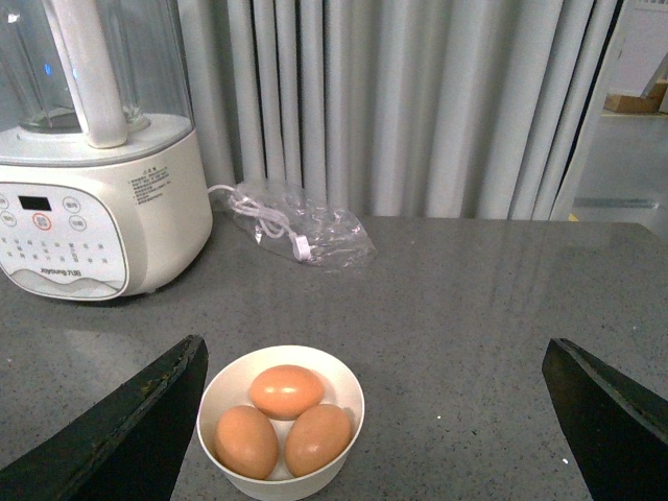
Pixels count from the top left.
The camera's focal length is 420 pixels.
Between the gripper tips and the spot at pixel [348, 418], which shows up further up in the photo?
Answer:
In the photo, the gripper tips appear further up.
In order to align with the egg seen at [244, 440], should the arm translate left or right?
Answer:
The egg seen at [244, 440]? left.
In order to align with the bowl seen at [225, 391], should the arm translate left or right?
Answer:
The bowl seen at [225, 391]? left.
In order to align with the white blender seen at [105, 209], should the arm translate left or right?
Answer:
The white blender seen at [105, 209]? left.
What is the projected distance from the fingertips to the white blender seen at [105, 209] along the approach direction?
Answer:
Close to 28.2 centimetres.
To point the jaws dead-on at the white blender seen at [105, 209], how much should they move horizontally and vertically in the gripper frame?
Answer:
Shift 22.4 centimetres left and 8.7 centimetres down.
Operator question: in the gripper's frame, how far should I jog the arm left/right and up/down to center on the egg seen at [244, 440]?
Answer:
Go 6.9 centimetres left and 17.7 centimetres down.
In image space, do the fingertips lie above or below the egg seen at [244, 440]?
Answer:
The fingertips appear above the egg seen at [244, 440] in the shot.
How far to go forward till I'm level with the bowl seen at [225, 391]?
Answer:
Still 14.8 centimetres.
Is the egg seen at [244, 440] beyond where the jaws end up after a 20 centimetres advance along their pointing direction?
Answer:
No
